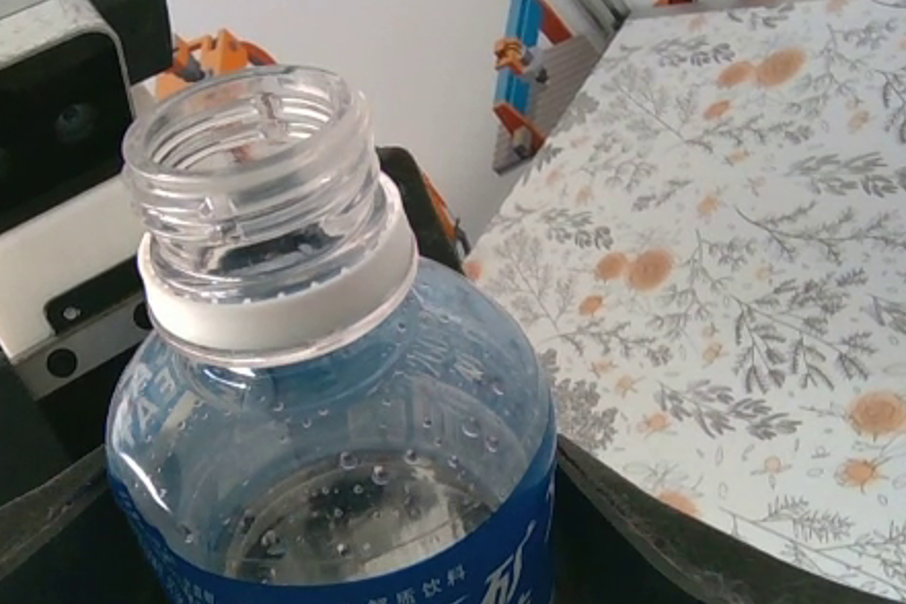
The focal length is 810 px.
The arm's lateral step to align the jaws with the blue-label bottle at 317,531 is 3 mm to the left.
